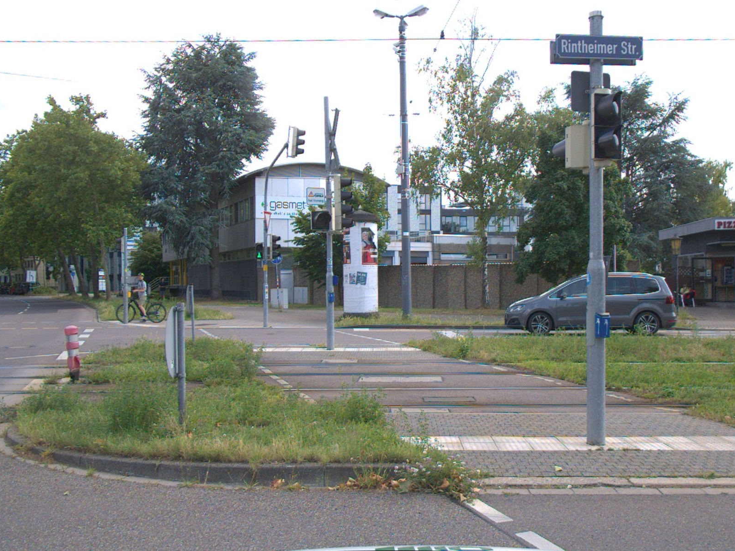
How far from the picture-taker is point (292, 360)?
13958mm

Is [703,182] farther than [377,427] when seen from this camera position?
Yes

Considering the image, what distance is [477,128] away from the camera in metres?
37.3

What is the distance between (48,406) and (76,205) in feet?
145

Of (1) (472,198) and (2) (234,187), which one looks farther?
(2) (234,187)

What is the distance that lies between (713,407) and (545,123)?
27.5 meters

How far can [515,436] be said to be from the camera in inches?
268

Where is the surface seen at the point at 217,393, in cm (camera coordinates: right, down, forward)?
(-194, 146, 970)

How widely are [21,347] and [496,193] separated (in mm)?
21358

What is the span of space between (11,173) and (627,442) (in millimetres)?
69008

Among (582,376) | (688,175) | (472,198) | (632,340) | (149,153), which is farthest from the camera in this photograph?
(688,175)

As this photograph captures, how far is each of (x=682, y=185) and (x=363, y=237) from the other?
37.1 metres

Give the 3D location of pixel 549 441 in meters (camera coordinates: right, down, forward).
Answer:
(1.64, 1.43, 6.65)

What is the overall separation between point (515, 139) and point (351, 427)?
95.4 ft

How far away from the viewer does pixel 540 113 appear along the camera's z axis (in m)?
34.0

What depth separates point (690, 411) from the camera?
803cm

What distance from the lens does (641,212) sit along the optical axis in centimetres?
6066

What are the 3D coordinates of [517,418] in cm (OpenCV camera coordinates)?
(158, 144, 776)

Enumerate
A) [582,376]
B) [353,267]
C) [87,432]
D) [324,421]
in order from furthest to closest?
[353,267] → [582,376] → [324,421] → [87,432]

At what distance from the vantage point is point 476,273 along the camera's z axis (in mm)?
39505

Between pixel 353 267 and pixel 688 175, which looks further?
pixel 688 175

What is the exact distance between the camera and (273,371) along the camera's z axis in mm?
12479

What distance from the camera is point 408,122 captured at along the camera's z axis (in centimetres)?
2657
